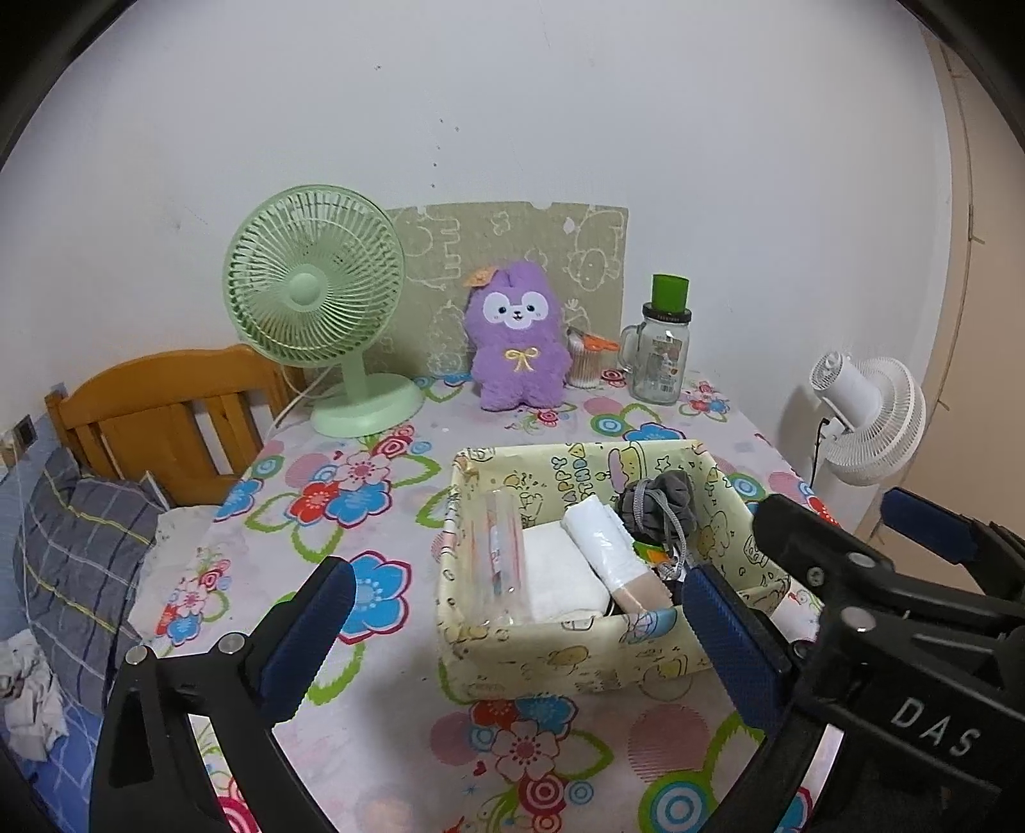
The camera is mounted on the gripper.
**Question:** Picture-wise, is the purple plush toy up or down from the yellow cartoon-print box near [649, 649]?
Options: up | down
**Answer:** up

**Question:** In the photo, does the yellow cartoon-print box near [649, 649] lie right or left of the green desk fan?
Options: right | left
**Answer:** right

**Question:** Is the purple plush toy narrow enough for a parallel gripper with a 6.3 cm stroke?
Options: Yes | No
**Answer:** No

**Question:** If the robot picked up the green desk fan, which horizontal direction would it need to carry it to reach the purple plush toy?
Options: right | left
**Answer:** right

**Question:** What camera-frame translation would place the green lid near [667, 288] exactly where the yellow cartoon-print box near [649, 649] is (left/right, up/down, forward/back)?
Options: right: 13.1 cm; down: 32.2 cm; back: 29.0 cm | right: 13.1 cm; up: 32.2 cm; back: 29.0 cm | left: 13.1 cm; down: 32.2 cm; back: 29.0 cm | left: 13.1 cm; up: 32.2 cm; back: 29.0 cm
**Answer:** left: 13.1 cm; down: 32.2 cm; back: 29.0 cm

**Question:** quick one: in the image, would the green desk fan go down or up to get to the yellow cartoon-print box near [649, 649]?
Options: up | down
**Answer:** down

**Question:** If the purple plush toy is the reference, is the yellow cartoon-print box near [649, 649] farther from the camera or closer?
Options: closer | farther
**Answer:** closer

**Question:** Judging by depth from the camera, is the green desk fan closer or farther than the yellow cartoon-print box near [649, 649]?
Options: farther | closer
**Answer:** farther

